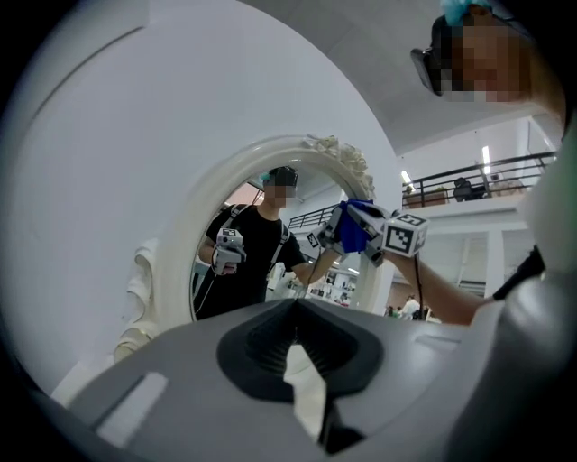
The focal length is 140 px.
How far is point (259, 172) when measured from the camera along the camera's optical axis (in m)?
0.247

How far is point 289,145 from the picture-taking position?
0.259 m

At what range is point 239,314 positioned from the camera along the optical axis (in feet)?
0.251

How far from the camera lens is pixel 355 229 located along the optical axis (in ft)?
1.220

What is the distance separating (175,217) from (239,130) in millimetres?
196

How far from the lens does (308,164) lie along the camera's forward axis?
1.085 feet

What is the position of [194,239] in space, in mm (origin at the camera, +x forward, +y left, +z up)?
(181, 150, -13)

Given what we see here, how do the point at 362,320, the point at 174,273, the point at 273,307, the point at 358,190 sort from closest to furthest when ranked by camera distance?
the point at 362,320, the point at 273,307, the point at 174,273, the point at 358,190

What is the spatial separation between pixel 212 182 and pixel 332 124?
40.8 cm

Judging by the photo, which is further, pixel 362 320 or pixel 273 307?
pixel 273 307

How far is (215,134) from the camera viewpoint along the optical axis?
20.0 centimetres

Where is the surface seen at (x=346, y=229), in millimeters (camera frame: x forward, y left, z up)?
(394, -161, 4)

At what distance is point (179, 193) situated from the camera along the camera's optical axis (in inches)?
6.82

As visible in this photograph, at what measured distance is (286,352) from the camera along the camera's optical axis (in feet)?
0.294

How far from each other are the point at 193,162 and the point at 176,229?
11.3 cm

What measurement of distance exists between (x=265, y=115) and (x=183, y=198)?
0.809 ft

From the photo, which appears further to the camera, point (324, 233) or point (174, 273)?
point (324, 233)
